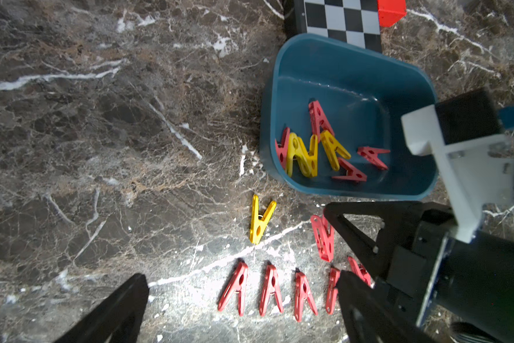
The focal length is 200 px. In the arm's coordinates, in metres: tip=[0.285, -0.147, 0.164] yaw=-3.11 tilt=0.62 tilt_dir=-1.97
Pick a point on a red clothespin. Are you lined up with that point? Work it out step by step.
Red clothespin: pixel (238, 282)
Spot straight below the gripper: (204, 225)
Offset right in the image ≈ 0.039 m
Offset up in the image ≈ -0.063 m
Image right, in the arm's axes = (cos(yaw), sin(yaw)) = (cos(-3.11), sin(-3.11)) = (-1.000, -0.032)
Image up, in the arm's axes = (-sin(yaw), cos(yaw)) = (0.032, -1.000)
Move = offset right * image right + offset up * image up = 0.039 * (-1.000, -0.032) + (-0.063) * (0.032, -1.000) = (-0.041, 0.062) m
Target = tip + move = (0.285, -0.147) + (-0.041, 0.062) = (0.244, -0.085) m
Length of the move = sqrt((-0.041)^2 + 0.062^2) = 0.074 m
Lined up (within 0.02 m)? 0.074 >= 0.02, so no
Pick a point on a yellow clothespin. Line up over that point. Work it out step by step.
Yellow clothespin: pixel (257, 223)
Spot straight below the gripper: (204, 225)
Offset right in the image ≈ 0.063 m
Offset up in the image ≈ 0.001 m
Image right, in the arm's axes = (cos(yaw), sin(yaw)) = (cos(-3.11), sin(-3.11)) = (-1.000, -0.032)
Image up, in the arm's axes = (-sin(yaw), cos(yaw)) = (0.032, -1.000)
Move = offset right * image right + offset up * image up = 0.063 * (-1.000, -0.032) + 0.001 * (0.032, -1.000) = (-0.063, -0.003) m
Target = tip + move = (0.285, -0.147) + (-0.063, -0.003) = (0.222, -0.150) m
Length of the move = sqrt((-0.063)^2 + (-0.003)^2) = 0.063 m
Lined up to begin with (within 0.02 m)? 0.063 >= 0.02, so no
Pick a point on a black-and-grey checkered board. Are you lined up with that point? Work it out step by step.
Black-and-grey checkered board: pixel (342, 19)
Spot straight below the gripper: (204, 225)
Offset right in the image ≈ 0.184 m
Offset up in the image ≈ 0.263 m
Image right, in the arm's axes = (cos(yaw), sin(yaw)) = (cos(-3.11), sin(-3.11)) = (-1.000, -0.032)
Image up, in the arm's axes = (-sin(yaw), cos(yaw)) = (0.032, -1.000)
Move = offset right * image right + offset up * image up = 0.184 * (-1.000, -0.032) + 0.263 * (0.032, -1.000) = (-0.176, -0.269) m
Target = tip + move = (0.285, -0.147) + (-0.176, -0.269) = (0.109, -0.416) m
Length of the move = sqrt((-0.176)^2 + (-0.269)^2) = 0.321 m
Lined up (within 0.02 m)? 0.321 >= 0.02, so no
